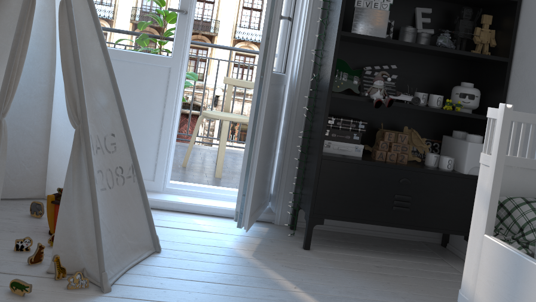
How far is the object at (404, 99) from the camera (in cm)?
271.1
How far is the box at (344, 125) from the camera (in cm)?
275.8
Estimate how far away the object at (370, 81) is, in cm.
285.2
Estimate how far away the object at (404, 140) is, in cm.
283.9
